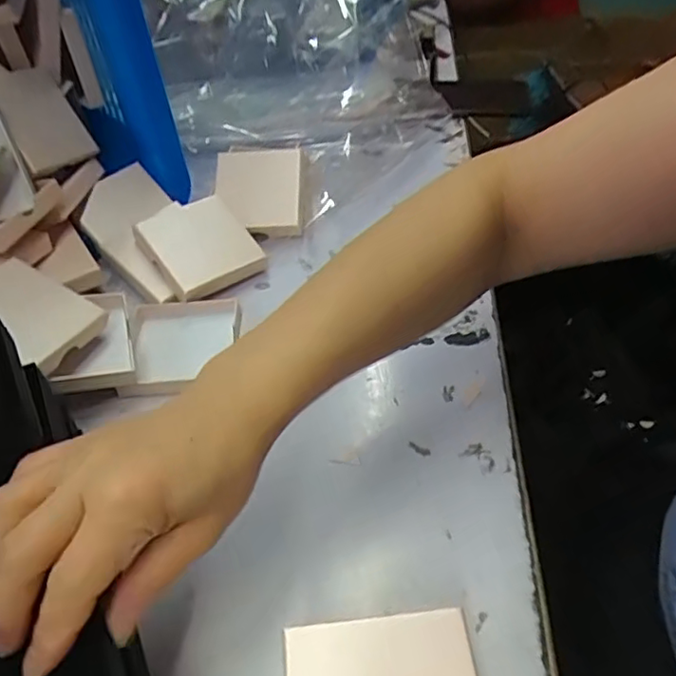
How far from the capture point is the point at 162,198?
1.778 feet

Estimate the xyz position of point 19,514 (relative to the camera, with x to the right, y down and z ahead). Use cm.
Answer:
(-12.3, 6.8, 23.7)

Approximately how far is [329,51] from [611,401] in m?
0.671

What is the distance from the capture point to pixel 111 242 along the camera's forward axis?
0.500 m

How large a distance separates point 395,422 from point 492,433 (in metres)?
0.061

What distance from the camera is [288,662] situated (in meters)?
0.256

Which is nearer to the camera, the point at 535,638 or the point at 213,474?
the point at 213,474

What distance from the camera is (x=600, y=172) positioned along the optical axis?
1.009 ft

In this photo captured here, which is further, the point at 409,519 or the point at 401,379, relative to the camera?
the point at 401,379

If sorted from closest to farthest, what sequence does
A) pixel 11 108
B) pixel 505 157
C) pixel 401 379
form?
pixel 505 157 < pixel 401 379 < pixel 11 108

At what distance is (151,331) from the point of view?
46.0cm

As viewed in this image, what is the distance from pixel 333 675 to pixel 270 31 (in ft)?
1.986

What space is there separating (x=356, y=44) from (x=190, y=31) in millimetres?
184

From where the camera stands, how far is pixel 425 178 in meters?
0.614

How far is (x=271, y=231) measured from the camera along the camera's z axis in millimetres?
531

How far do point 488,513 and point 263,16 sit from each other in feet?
1.791

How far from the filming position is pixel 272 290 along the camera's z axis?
502 mm

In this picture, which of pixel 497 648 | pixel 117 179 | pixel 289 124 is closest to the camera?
pixel 497 648

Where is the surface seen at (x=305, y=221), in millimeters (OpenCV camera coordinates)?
(-29, -103, 540)

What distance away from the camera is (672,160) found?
0.292 metres

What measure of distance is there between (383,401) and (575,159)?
189mm

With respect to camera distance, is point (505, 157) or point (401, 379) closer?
point (505, 157)

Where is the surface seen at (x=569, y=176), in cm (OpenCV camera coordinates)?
(11.8, -8.3, 31.3)
